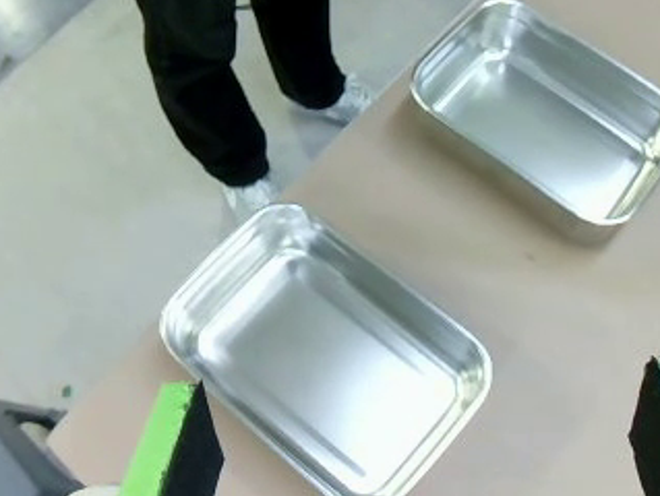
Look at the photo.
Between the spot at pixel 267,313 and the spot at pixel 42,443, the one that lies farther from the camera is the spot at pixel 42,443.
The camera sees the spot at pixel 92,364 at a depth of 4.8 feet.
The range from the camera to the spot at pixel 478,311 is 1.7 feet.
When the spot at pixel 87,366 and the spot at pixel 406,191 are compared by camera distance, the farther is the spot at pixel 87,366.
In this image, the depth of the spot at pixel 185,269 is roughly 5.0 feet.
